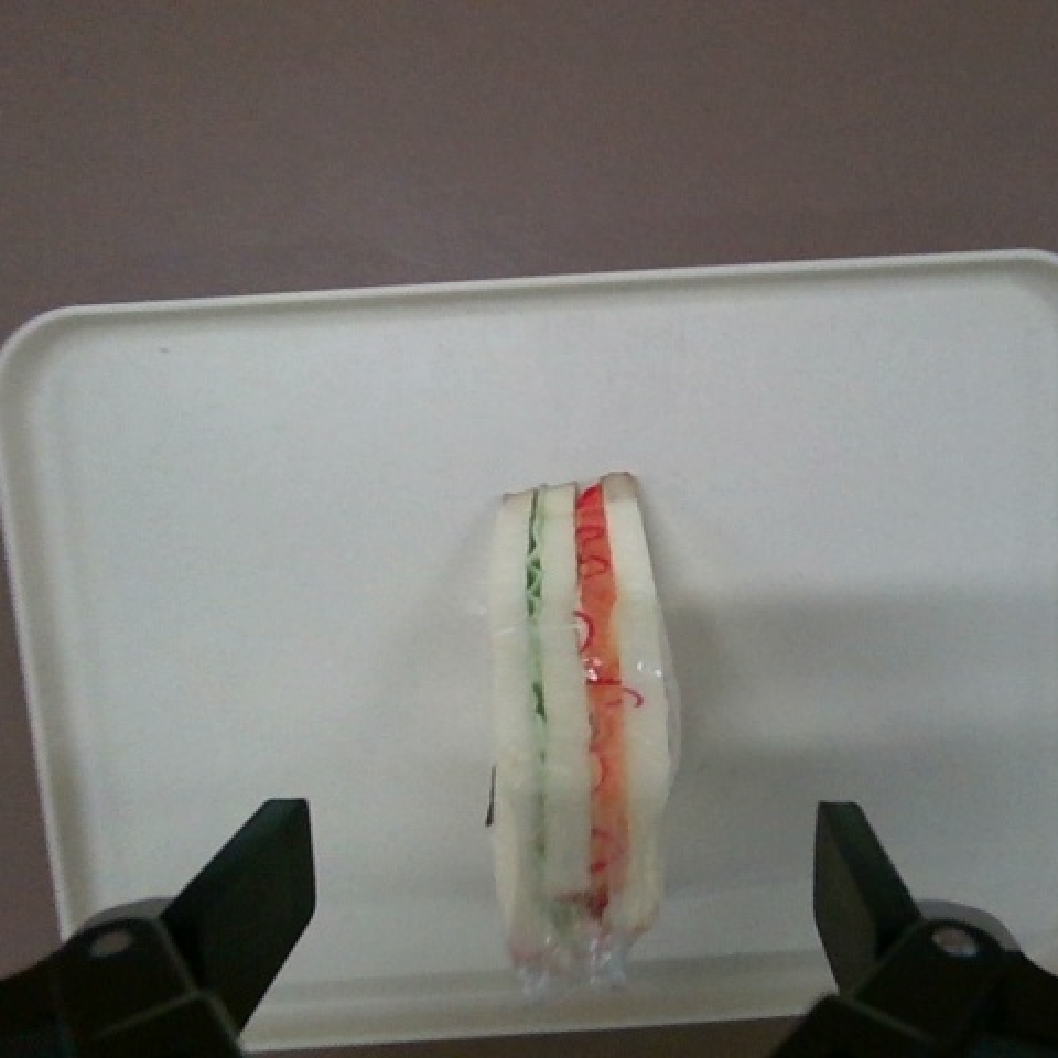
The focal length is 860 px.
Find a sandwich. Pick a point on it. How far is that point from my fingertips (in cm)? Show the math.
Where the fingertips would meet: pixel (570, 814), depth ≈ 16.3 cm
Sandwich: pixel (583, 739), depth ≈ 23.4 cm
Ahead = object depth - fingertip depth = 23.4 - 16.3 = 7.1 cm
Right of the fingertips ≈ -0.2 cm
Down from the fingertips ≈ 0.2 cm
Straight-line distance = √(ahead² + right² + down²) = √(7.1² + (-0.2)² + 0.2²) = 7.1 cm
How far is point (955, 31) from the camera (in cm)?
28.6
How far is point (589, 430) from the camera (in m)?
0.30
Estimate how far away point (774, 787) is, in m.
0.31
